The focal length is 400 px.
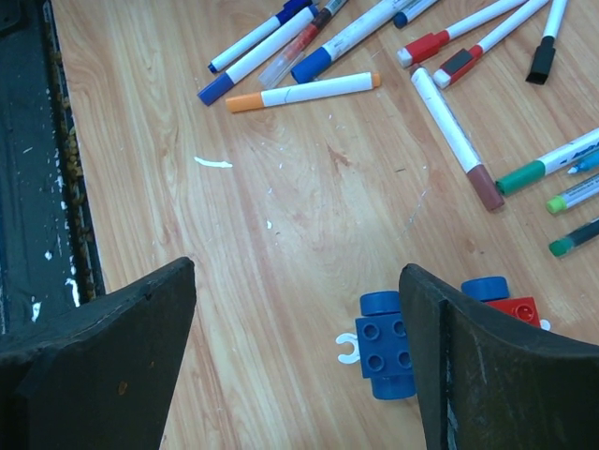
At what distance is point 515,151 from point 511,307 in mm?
123

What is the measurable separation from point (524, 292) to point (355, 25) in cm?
23.0

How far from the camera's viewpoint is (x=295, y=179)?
303mm

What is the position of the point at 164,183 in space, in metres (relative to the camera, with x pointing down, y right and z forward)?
(-0.034, -0.109, 0.326)

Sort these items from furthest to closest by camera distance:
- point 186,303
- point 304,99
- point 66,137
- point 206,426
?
1. point 66,137
2. point 304,99
3. point 206,426
4. point 186,303

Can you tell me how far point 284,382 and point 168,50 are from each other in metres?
0.30

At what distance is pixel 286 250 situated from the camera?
0.29 metres

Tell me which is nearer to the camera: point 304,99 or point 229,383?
point 229,383

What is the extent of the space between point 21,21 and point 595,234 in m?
0.53

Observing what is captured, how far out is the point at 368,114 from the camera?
11.99 inches

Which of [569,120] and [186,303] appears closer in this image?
[186,303]

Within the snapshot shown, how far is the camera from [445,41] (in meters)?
0.30

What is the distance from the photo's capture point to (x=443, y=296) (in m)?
0.10

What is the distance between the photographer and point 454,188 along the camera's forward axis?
0.28 m

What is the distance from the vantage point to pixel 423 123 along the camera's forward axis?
293 millimetres

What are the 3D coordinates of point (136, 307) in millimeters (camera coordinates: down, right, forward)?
(21, -40, 101)

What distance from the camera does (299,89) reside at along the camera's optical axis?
1.022 ft

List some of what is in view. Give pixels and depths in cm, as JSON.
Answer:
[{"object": "green cap", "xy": [520, 177], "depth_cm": 25.9}, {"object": "brown cap", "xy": [484, 186], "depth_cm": 26.3}, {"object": "blue-and-red block", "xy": [385, 342], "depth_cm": 21.5}, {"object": "black cap", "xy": [541, 64], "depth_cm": 27.4}]
